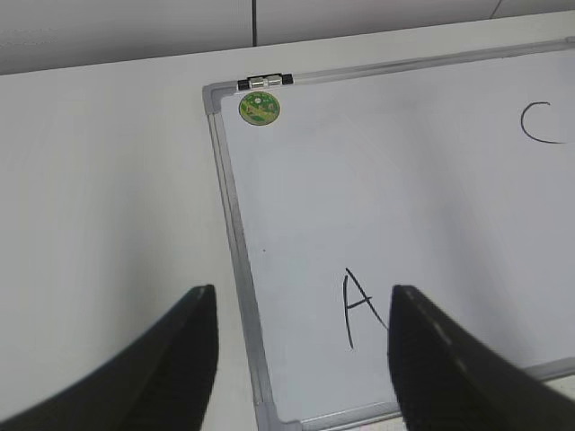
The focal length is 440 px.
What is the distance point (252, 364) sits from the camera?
46.5 centimetres

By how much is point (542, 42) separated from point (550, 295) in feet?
1.302

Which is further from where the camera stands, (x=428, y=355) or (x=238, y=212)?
(x=238, y=212)

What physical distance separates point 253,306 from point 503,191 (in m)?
0.347

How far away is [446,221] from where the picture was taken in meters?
0.546

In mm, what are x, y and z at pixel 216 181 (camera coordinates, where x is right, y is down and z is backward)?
(-89, -24, -554)

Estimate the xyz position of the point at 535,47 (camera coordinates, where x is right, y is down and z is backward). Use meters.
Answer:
(0.374, -0.232, -0.674)

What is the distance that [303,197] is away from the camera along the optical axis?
54.8 centimetres

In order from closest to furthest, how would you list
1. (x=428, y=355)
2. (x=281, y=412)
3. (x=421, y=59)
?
1. (x=428, y=355)
2. (x=281, y=412)
3. (x=421, y=59)

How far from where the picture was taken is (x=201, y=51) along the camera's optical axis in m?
0.678

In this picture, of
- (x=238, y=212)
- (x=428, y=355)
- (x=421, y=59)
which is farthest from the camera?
(x=421, y=59)

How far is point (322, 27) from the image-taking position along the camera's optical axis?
0.682 meters

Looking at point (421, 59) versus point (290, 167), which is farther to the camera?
point (421, 59)

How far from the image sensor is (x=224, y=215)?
1.757 ft

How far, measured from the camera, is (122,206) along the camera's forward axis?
534mm

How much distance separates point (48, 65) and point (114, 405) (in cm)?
70.6

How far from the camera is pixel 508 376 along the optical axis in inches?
2.98

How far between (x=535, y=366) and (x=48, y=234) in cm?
56.1

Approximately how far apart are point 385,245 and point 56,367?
0.380 metres

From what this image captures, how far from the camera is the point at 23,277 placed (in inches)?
19.38

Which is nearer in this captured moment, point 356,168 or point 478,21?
point 356,168

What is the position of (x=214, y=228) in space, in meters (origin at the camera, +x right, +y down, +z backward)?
(-0.088, 0.033, -0.528)
